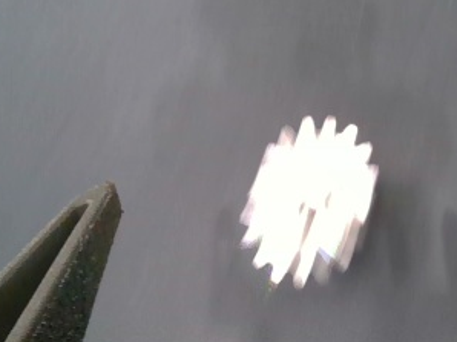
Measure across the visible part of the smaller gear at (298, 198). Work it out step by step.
Physical span ≈ 5.1 cm
Edges: (255, 182), (364, 223)
Span in pixels = sqrt((364 - 255)^2 + (223 - 182)^2) = 116 px
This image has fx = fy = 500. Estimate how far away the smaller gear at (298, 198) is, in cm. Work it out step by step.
Depth = focal length * physical span / span in pixels = 500 * 5.1 / 116 = 22.0 cm
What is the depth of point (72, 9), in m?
0.242
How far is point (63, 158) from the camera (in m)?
0.247
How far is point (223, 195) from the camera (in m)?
0.239
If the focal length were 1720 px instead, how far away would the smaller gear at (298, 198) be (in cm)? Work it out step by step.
Depth = focal length * physical span / span in pixels = 1720 * 5.1 / 116 = 75.6 cm
